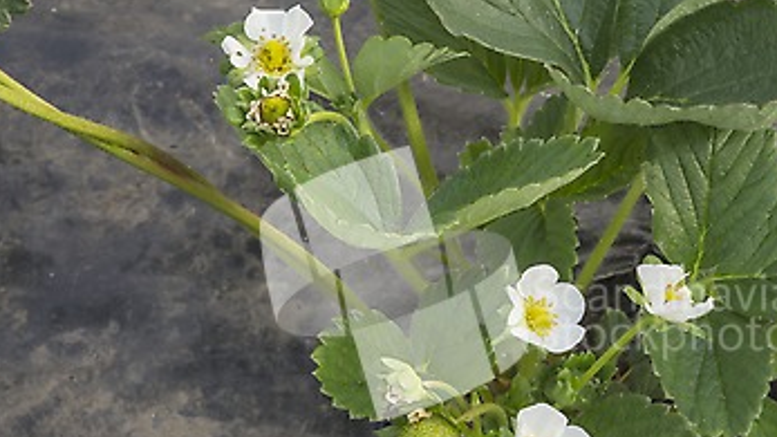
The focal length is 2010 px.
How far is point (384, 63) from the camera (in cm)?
57.7
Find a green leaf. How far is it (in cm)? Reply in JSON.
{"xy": [740, 59], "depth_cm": 60.4}
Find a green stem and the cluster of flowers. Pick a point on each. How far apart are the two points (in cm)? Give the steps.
Green stem: pixel (352, 88), depth ≈ 59.3 cm
Cluster of flowers: pixel (272, 70), depth ≈ 56.4 cm
Gap across the image ≈ 2.0 cm
Depth gap = 59.3 − 56.4 = 2.9 cm
Straight-line distance = √(gap across the image² + depth gap²) = √(2.0² + 2.9²) = 3.5 cm
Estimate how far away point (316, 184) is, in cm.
56.5
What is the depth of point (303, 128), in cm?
55.9
